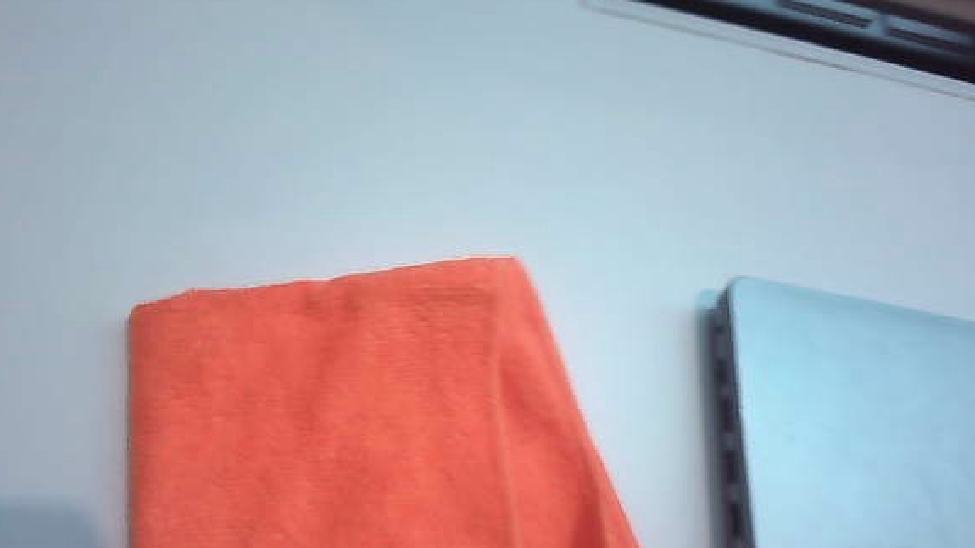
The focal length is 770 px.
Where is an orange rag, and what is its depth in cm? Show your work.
Location: (362, 450)
Endpoints: (133, 530), (606, 475)
Span in pixels = √((606 - 133)² + (530 - 475)²) = 476 px
Real span ≈ 16.2 cm
Depth = focal length · real span / span in pixels = 770 · 16.2 / 476 = 26.2 cm
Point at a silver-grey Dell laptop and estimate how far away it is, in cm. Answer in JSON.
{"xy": [867, 413], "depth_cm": 31.5}
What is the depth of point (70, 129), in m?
0.326
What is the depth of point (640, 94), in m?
0.412
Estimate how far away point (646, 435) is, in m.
0.313
